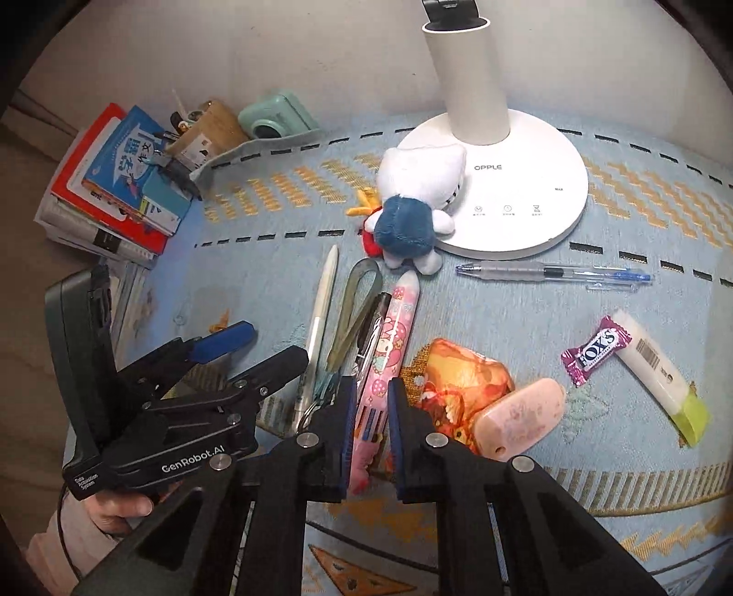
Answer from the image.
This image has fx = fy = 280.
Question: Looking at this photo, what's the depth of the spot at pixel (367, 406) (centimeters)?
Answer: It's 15.9 centimeters away.

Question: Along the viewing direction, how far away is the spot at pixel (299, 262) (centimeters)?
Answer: About 23.7 centimeters.

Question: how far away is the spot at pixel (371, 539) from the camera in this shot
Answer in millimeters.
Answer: The camera is 147 millimeters from the spot at pixel (371, 539).

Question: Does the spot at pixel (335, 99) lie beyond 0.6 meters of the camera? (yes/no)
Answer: No.

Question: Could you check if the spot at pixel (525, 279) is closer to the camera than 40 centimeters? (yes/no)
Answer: Yes.

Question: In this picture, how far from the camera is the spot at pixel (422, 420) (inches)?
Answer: It's about 3.5 inches away.

